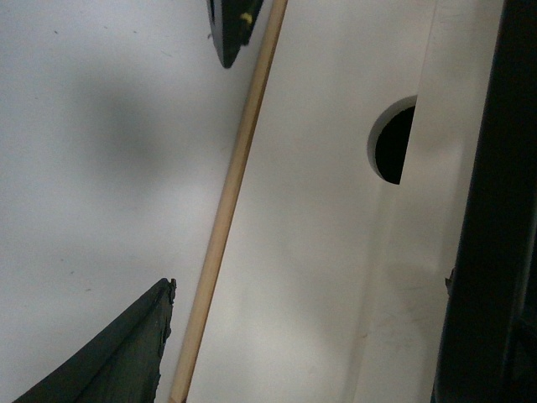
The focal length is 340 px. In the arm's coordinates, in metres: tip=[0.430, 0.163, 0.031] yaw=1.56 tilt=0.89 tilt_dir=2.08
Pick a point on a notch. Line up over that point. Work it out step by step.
Notch: at (393, 144)
Where the gripper would land: (126, 226)
Error right in the picture ≈ 0.072 m
Error up in the picture ≈ 0.044 m
Picture right, in the arm's axes = (cos(yaw), sin(yaw)) = (cos(1.56), sin(1.56)) = (0.011, 1.000)
Picture up, in the arm's axes = (-sin(yaw), cos(yaw)) = (-1.000, 0.011)
Move = error right × picture right + error up × picture up = 0.072 × (0.011, 1.000) + 0.044 × (-1.000, 0.011) = (-0.043, 0.072) m
New position = tip + move = (0.430, 0.163) + (-0.043, 0.072) = (0.387, 0.235) m
Length of the move = √((-0.043)² + 0.072²) = 0.084 m
Lined up already (within 0.02 m)? 0.084 ≥ 0.02, so no
